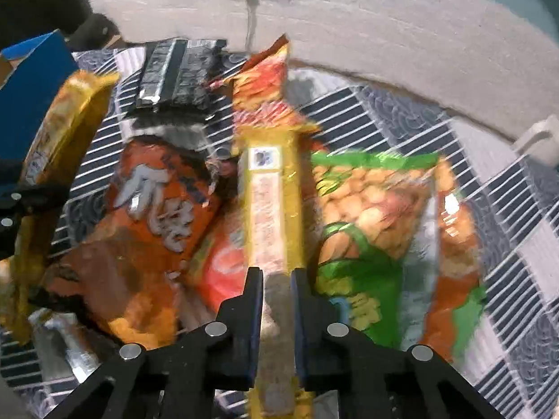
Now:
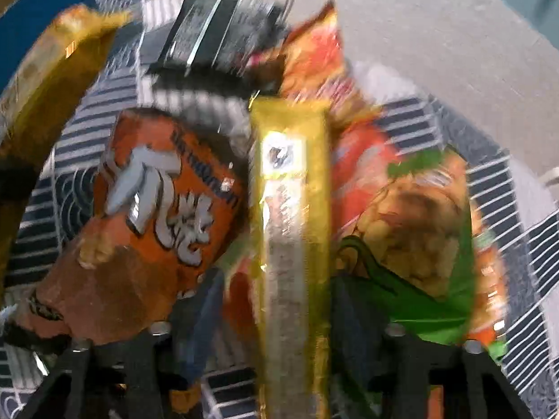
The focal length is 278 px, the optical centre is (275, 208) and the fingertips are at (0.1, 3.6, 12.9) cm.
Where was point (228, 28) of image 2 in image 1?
[181, 69]
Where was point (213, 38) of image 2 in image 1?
[171, 79]
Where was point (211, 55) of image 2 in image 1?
[171, 93]
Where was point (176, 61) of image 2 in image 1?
[146, 102]
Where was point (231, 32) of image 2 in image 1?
[184, 71]
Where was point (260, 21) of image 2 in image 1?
[206, 56]
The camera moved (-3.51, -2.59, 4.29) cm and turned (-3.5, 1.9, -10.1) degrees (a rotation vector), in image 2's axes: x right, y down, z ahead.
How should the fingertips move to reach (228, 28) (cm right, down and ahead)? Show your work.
Match in image 1: (181, 69)
Lens distortion: too large to triangulate
Depth by eye ≈ 17.2 cm
Right of the camera ≈ -3.5 cm
Down from the camera ≈ -13.2 cm
Offset = (right, down, depth) − fingertips = (-3.5, -13.2, 17.2) − (0.1, 3.6, 12.9) = (-3.6, -16.8, 4.3) cm
Is that point where the fingertips would close? no
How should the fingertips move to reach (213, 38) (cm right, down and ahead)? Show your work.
Match in image 1: (171, 79)
Lens distortion: too large to triangulate
Depth by eye ≈ 16.7 cm
Right of the camera ≈ -4.4 cm
Down from the camera ≈ -12.0 cm
Offset = (right, down, depth) − fingertips = (-4.4, -12.0, 16.7) − (0.1, 3.6, 12.9) = (-4.5, -15.6, 3.8) cm
Is that point where the fingertips would close? no
